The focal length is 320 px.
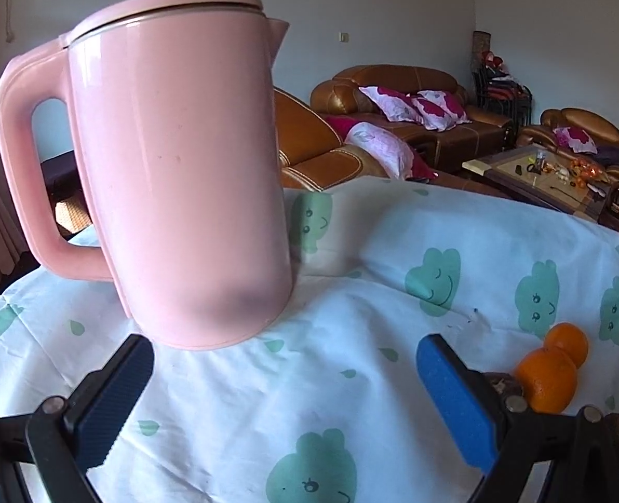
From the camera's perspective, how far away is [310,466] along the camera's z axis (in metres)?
0.133

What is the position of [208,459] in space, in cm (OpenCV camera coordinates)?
(-5.1, 11.1, 13.6)

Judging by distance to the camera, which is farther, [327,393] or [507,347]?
[507,347]

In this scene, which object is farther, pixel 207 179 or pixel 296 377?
pixel 296 377

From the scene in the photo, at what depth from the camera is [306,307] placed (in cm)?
23.4

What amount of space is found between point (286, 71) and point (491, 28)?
326.4cm

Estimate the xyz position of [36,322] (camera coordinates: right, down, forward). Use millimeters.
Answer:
(-205, 56, 170)

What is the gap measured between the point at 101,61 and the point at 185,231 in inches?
3.98

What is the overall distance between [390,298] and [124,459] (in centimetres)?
20.6

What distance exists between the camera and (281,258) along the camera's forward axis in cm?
23.1

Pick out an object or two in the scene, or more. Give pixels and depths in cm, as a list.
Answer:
- coffee table (548,180): 135.2 cm
- pink kettle (179,162): 14.0 cm

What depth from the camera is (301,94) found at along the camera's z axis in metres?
2.328

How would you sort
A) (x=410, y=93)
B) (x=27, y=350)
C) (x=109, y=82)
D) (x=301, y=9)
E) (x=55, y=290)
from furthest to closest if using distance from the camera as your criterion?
(x=410, y=93)
(x=301, y=9)
(x=55, y=290)
(x=27, y=350)
(x=109, y=82)

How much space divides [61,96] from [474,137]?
9.180 feet

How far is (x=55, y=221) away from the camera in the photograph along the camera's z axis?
6.64 inches

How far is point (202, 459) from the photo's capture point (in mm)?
136

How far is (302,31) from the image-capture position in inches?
80.82

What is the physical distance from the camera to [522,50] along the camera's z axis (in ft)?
9.200
